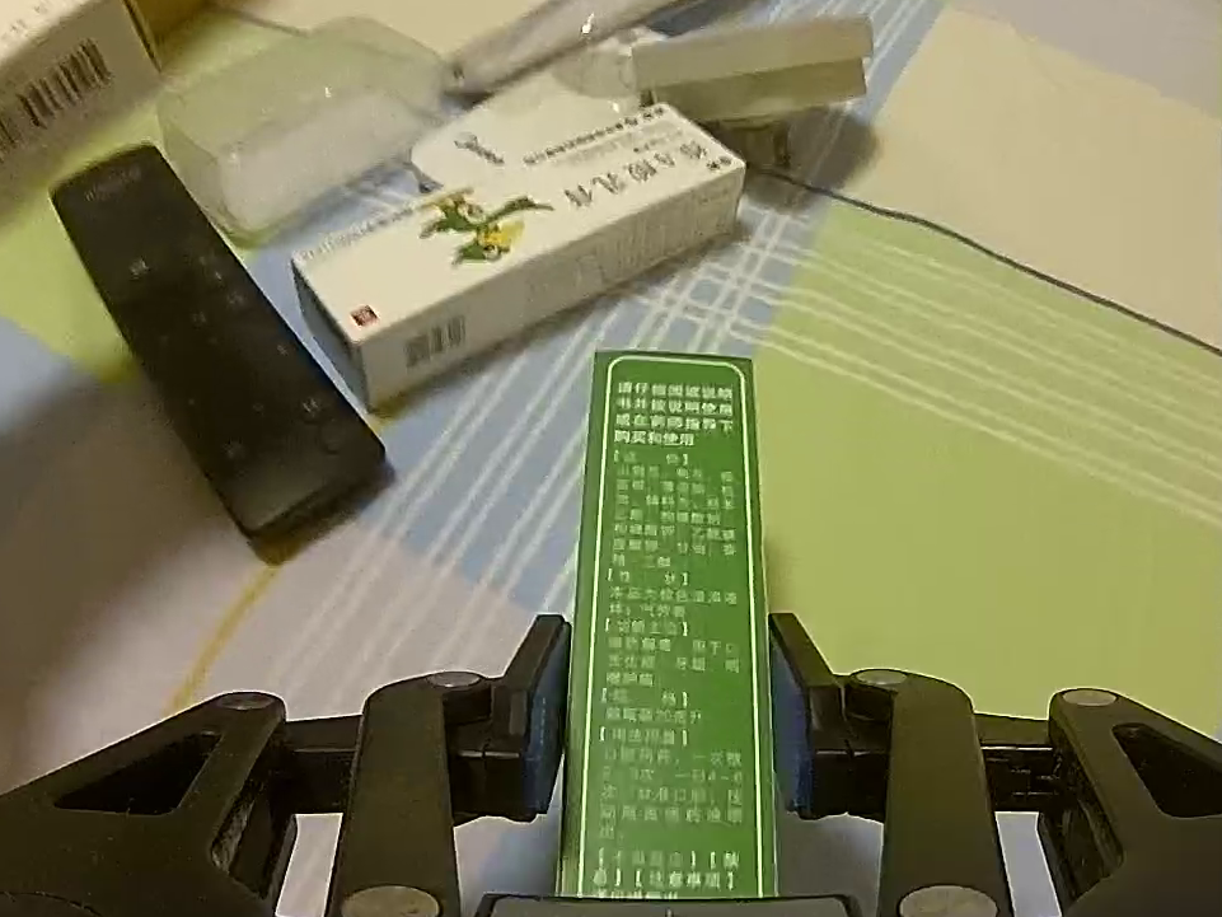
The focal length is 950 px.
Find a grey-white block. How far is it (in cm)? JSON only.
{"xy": [748, 70], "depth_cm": 26.7}
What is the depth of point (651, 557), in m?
0.124
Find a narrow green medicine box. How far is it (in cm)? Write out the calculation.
Pixel: (672, 547)
Edge pixels: (572, 623), (768, 629)
Span in the image = √((768 − 572)² + (629 − 623)²) = 196 px
Actual span ≈ 2.5 cm
Depth = focal length × actual span / span in the image = 950 × 2.5 / 196 = 12.1 cm
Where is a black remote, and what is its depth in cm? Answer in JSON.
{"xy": [214, 331], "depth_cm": 22.4}
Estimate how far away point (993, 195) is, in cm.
31.7
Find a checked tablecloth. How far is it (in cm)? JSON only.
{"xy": [1053, 483], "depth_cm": 24.1}
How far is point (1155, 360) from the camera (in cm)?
27.5
